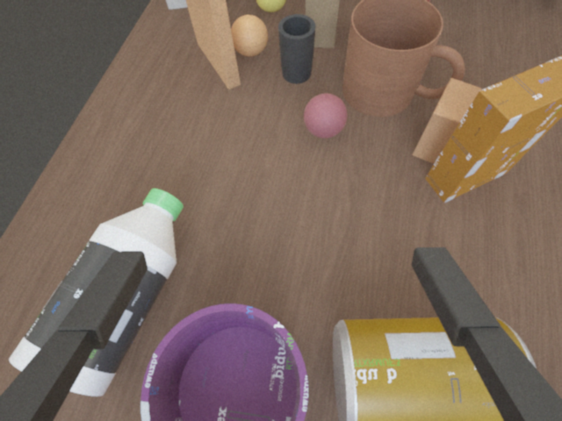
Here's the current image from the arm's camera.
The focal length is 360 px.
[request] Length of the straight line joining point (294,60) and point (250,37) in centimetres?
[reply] 6.1
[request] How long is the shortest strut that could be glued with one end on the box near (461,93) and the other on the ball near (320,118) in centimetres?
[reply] 7.1
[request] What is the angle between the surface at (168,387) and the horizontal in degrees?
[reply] 88
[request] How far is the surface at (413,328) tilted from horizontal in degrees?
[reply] 48
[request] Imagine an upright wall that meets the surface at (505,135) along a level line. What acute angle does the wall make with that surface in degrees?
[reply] 0
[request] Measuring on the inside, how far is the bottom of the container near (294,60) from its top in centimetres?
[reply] 5.8
